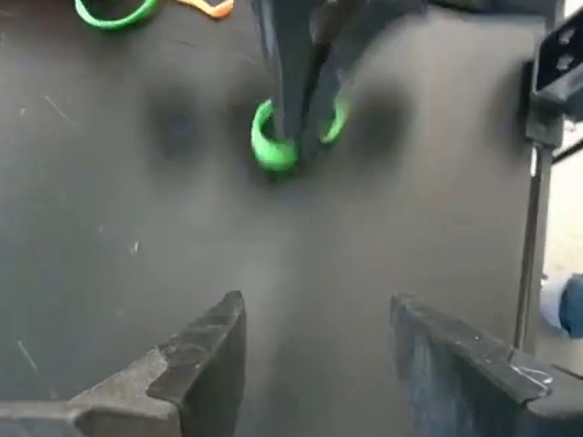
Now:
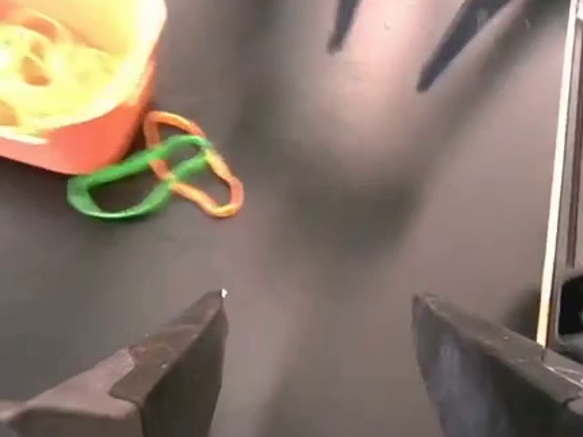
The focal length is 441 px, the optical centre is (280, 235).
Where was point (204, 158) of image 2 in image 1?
out of view
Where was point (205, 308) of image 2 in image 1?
on the gripper
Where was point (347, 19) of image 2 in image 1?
out of view
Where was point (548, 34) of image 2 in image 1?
out of view
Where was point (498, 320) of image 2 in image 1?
[482, 86]
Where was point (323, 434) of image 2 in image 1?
[333, 187]
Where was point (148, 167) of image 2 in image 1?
out of view
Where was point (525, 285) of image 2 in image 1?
[507, 53]
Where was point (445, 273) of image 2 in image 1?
[431, 48]
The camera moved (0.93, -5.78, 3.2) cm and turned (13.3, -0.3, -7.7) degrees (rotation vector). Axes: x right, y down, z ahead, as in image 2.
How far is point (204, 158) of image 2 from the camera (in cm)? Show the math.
In image 1: out of view, so can't triangulate
Depth ~ 24.7 cm
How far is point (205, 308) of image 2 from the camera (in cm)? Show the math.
In image 1: it moves with the camera, so can't triangulate
Depth ~ 9.5 cm
